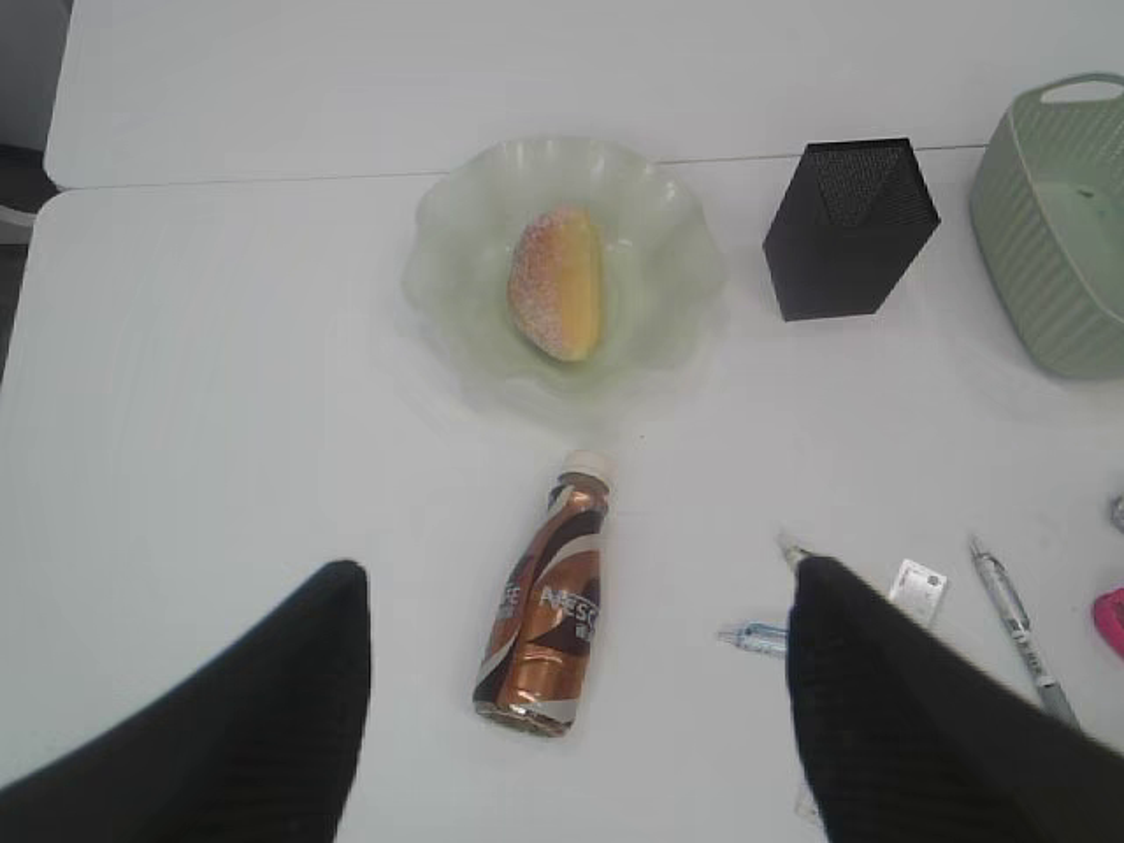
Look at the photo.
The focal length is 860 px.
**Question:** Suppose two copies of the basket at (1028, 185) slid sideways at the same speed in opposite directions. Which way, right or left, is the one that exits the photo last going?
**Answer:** left

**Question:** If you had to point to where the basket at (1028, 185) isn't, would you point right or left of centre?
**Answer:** left

